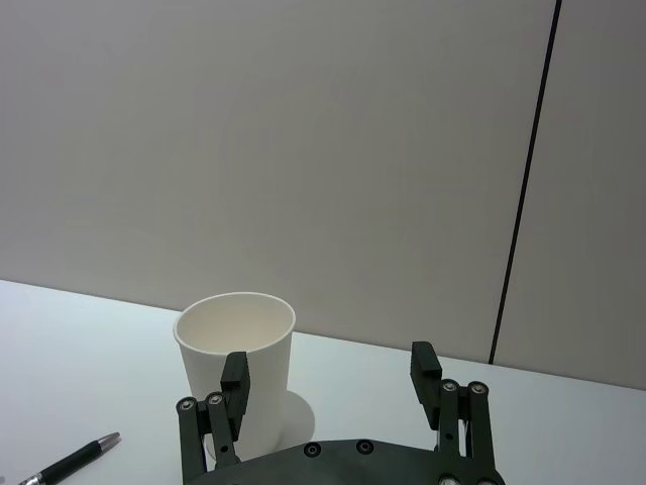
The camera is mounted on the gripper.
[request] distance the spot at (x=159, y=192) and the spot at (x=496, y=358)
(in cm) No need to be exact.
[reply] 41 cm
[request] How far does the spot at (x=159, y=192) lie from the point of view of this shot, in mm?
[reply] 460 mm
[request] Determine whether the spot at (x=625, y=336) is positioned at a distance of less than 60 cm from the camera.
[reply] yes
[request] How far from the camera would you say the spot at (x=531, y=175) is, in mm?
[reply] 339 mm
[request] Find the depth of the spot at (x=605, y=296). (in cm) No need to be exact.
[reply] 36 cm
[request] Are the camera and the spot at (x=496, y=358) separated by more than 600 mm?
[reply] no
